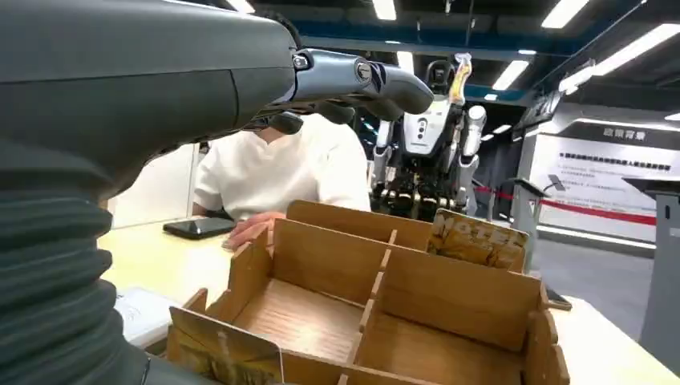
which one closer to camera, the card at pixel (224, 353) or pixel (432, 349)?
card at pixel (224, 353)

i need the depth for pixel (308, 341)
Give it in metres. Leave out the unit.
0.223

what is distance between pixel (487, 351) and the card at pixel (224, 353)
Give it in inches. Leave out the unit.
6.7

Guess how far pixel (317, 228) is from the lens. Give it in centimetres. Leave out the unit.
26.4

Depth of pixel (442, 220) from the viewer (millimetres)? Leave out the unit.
214

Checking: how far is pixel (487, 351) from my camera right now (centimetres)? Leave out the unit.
22.7

